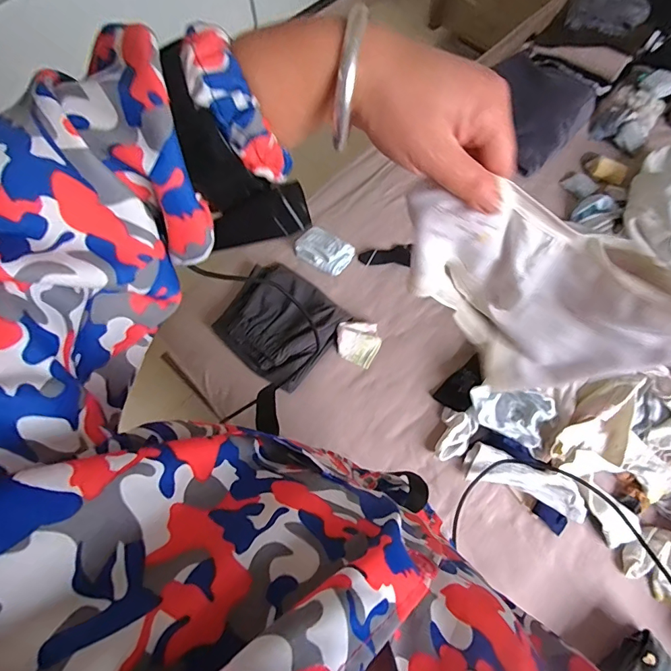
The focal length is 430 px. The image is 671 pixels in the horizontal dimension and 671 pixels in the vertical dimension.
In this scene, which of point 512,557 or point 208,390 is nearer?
point 512,557

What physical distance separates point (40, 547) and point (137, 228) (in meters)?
0.168

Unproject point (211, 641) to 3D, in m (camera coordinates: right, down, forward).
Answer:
(-0.047, 0.117, 0.162)

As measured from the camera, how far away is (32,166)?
23.3cm

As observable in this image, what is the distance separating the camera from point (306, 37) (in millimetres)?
226

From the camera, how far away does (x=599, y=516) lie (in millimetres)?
744

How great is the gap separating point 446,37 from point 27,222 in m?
2.289

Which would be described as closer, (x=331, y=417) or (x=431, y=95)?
(x=431, y=95)

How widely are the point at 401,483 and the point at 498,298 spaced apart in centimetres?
25.9

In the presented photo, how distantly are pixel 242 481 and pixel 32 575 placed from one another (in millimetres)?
106

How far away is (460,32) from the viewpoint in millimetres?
1948

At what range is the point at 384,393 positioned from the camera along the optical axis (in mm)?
892

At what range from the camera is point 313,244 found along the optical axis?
0.994m

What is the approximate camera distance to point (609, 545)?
74.1 centimetres

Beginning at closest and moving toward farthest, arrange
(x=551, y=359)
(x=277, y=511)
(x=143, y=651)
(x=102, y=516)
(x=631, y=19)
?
1. (x=143, y=651)
2. (x=102, y=516)
3. (x=277, y=511)
4. (x=551, y=359)
5. (x=631, y=19)

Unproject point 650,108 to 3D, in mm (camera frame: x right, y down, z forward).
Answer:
(845, -606, 1135)

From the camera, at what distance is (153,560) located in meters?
0.187

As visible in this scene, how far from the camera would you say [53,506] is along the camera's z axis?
17.5 centimetres

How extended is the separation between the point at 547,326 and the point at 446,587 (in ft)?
0.799

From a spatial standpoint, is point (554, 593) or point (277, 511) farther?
point (554, 593)

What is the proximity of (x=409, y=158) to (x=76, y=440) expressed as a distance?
0.765 feet

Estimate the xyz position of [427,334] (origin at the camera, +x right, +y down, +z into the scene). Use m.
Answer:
(0.203, 0.000, 0.932)

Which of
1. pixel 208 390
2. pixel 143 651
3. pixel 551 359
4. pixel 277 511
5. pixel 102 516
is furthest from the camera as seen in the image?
pixel 208 390
